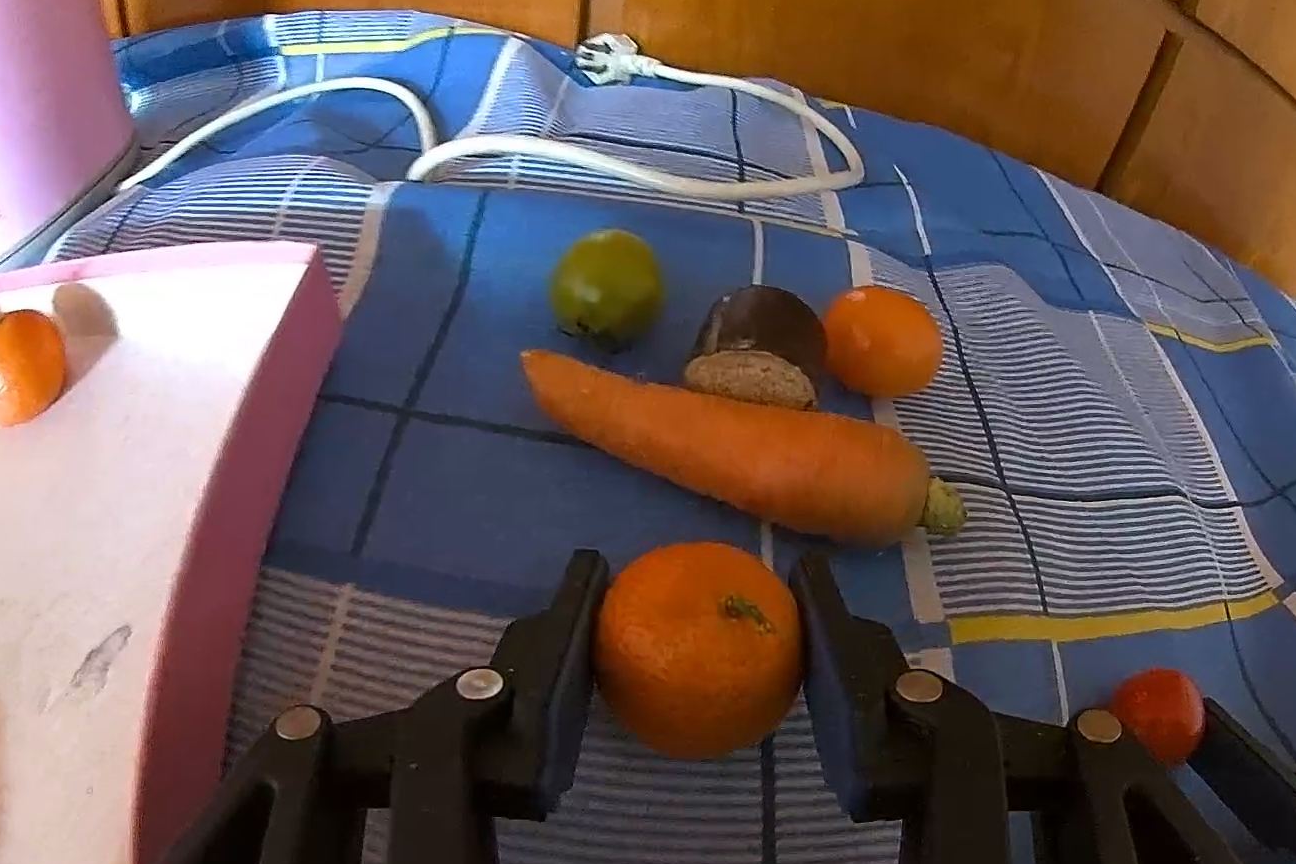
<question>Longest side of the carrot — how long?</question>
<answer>The true length of the carrot, not its pixel size, is 10.5 centimeters.</answer>
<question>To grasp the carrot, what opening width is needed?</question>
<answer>The real width of the carrot is roughly 2.4 centimeters.</answer>
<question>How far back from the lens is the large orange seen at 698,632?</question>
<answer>From the look of it, the large orange seen at 698,632 is 9.2 centimeters from the camera.</answer>
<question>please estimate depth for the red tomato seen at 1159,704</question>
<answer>The red tomato seen at 1159,704 lies at roughly 11.0 centimeters from the camera.</answer>
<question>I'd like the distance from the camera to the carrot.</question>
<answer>The picture puts the carrot at a depth of 13.5 centimeters.</answer>
